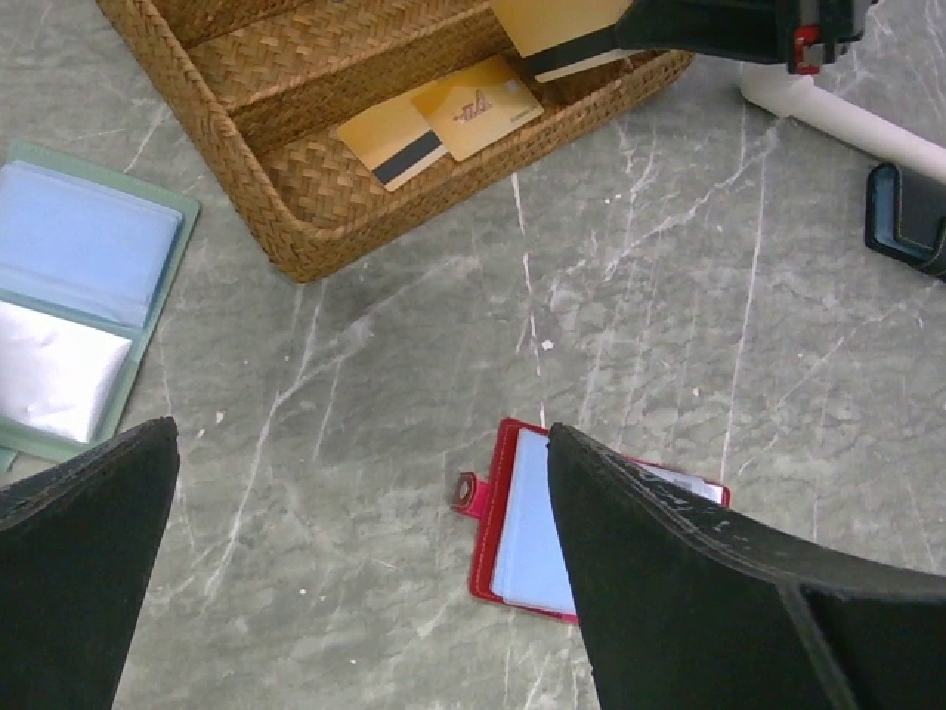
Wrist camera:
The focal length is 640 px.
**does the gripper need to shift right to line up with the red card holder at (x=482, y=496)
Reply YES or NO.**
YES

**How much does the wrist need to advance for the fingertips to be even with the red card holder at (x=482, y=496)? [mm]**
91 millimetres

